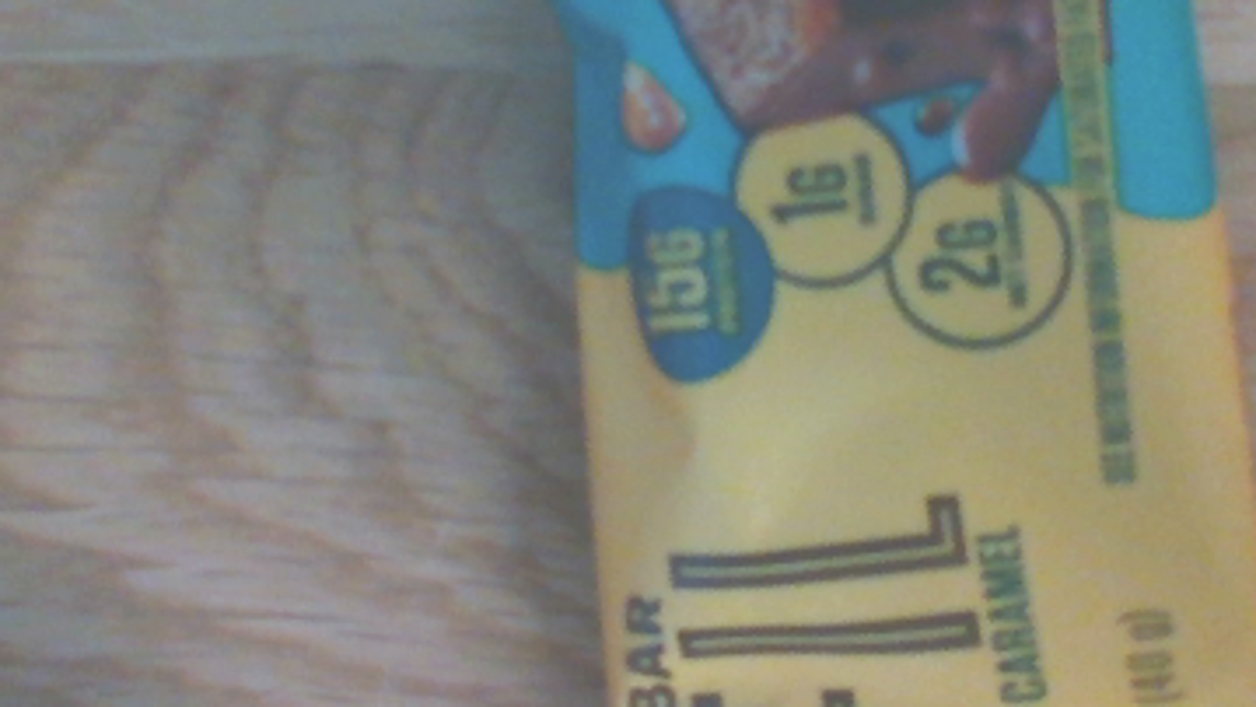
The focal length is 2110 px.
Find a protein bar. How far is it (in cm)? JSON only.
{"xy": [893, 330], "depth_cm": 15.0}
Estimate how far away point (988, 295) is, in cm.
15.0
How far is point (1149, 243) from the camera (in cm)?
15.1
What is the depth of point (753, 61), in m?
0.152
